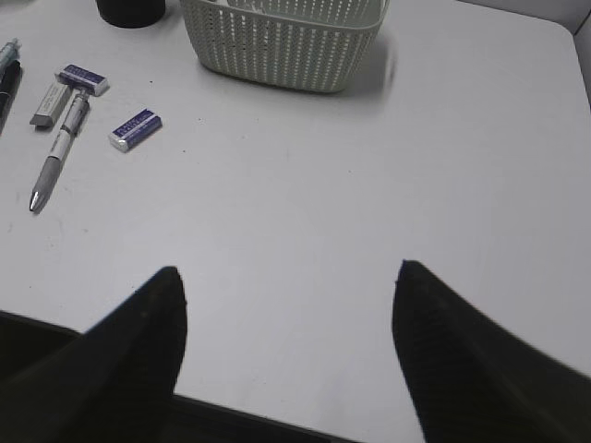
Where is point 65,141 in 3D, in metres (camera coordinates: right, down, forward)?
(-0.211, -0.057, 0.416)

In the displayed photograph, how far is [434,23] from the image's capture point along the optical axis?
0.599 m

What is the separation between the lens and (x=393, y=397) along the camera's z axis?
325mm

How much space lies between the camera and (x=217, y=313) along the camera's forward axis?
34.7cm

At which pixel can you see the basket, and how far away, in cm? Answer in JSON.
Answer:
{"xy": [282, 38], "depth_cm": 43.5}

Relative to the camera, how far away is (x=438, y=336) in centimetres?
9.2

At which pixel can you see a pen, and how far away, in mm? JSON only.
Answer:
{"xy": [60, 157], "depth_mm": 408}

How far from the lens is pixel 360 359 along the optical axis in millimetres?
338

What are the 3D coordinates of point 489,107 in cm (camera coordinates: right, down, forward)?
(21.7, -10.9, 51.5)

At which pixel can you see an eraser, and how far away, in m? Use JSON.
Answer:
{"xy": [135, 129], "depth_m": 0.428}

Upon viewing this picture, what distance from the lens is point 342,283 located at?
37.1 cm

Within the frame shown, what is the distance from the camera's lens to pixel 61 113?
0.445 meters

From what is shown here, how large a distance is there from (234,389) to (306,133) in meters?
0.255

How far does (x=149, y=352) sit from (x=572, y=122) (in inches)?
21.79

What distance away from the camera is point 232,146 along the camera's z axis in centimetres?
44.4

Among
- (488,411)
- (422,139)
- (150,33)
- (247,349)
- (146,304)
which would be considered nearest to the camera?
(488,411)

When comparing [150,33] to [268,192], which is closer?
[268,192]

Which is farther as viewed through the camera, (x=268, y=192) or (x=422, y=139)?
(x=422, y=139)

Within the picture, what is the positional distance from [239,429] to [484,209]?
0.288 metres

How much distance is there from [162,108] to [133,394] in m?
0.416
